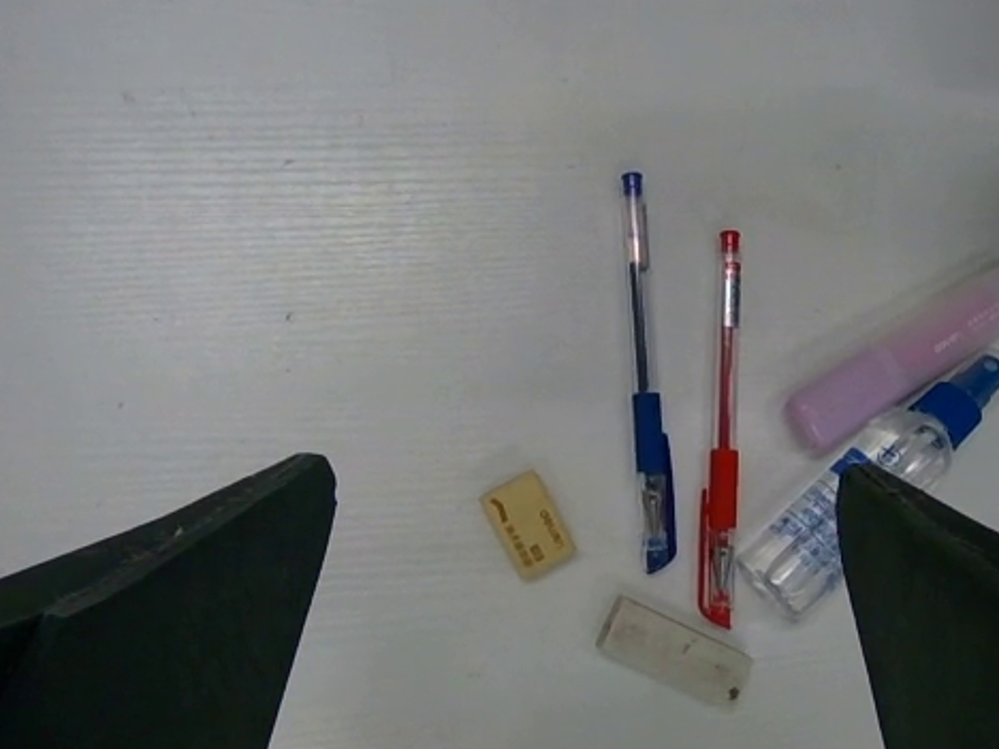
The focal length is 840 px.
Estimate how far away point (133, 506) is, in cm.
27.5
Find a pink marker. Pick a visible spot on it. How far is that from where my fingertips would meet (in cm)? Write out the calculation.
Where the fingertips would meet: pixel (579, 475), depth ≈ 14.9 cm
Pink marker: pixel (982, 308), depth ≈ 32.7 cm
Forward = object depth - fingertip depth = 32.7 - 14.9 = 17.8 cm
Right of the fingertips ≈ 15.2 cm
Down from the fingertips ≈ -4.5 cm
Distance = sqrt(forward^2 + right^2 + down^2) = sqrt(17.8^2 + 15.2^2 + (-4.5)^2) = 23.8 cm
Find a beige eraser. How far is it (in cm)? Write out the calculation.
Pixel: (526, 521)
Edges: (506, 483), (552, 569)
Size in the image = sqrt((552 - 506)^2 + (569 - 483)^2) = 98 px
Real size ≈ 3.4 cm
Distance = focal length * real size / size in the image = 840 * 3.4 / 98 = 29.1 cm
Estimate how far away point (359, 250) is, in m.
0.30
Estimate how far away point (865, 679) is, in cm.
31.4
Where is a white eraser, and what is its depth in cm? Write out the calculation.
Pixel: (649, 643)
Edges: (605, 621), (744, 686)
Size in the image = sqrt((744 - 605)^2 + (686 - 621)^2) = 153 px
Real size ≈ 5.6 cm
Distance = focal length * real size / size in the image = 840 * 5.6 / 153 = 30.7 cm
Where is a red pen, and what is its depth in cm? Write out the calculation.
Pixel: (720, 493)
Edges: (714, 621), (731, 231)
Size in the image = sqrt((731 - 714)^2 + (621 - 231)^2) = 390 px
Real size ≈ 14.5 cm
Distance = focal length * real size / size in the image = 840 * 14.5 / 390 = 31.2 cm
